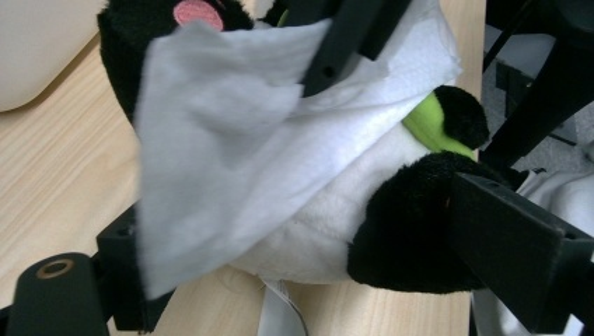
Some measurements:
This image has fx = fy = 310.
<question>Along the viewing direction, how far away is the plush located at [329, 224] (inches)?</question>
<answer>4.6</answer>
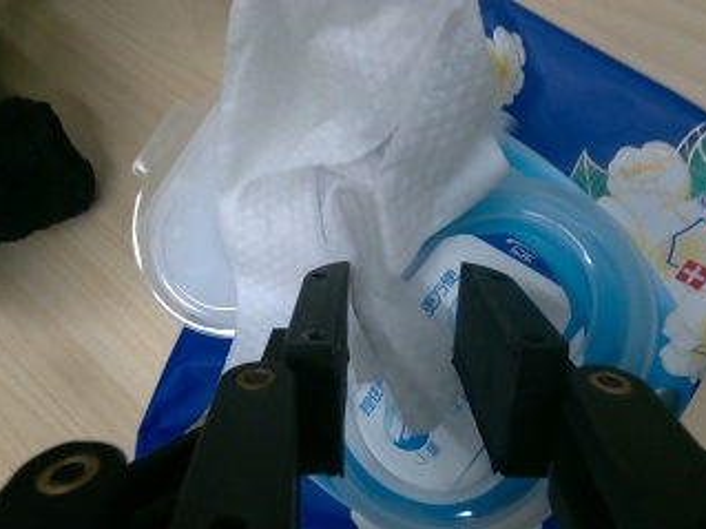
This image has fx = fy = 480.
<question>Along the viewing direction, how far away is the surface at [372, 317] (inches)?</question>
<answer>4.1</answer>
